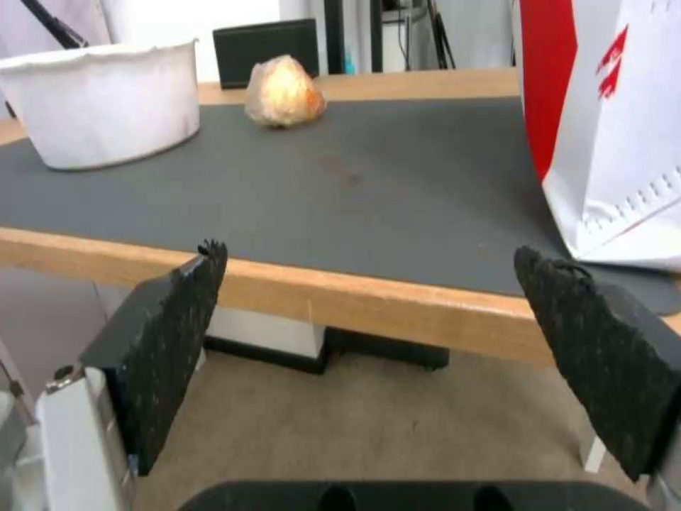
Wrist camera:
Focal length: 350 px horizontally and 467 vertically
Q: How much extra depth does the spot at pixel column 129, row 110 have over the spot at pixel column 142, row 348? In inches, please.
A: 12.3 inches
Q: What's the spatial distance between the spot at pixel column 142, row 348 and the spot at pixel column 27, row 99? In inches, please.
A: 17.3 inches
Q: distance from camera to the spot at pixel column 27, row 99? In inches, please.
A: 14.7 inches
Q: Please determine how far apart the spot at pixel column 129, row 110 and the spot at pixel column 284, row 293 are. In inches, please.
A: 11.6 inches
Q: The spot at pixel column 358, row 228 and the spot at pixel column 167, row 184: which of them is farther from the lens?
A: the spot at pixel column 167, row 184
